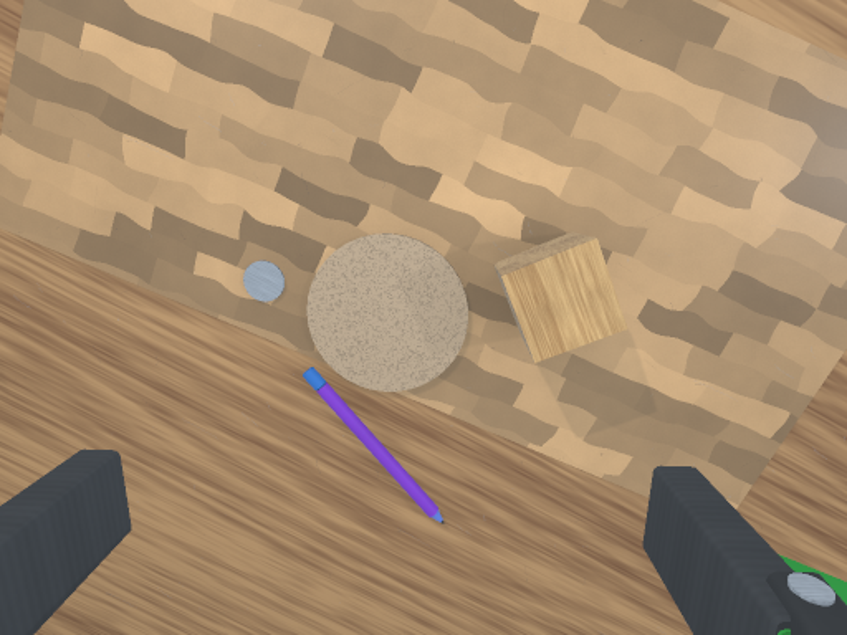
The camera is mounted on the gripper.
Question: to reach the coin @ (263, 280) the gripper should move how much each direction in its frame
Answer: Left: 3.8 inches, then up: 0.3 inches, then forward: 8.0 inches

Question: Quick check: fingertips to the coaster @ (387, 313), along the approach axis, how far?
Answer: 7.9 inches

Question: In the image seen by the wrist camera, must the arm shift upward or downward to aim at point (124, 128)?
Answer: Up

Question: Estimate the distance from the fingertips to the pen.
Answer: 8.7 inches

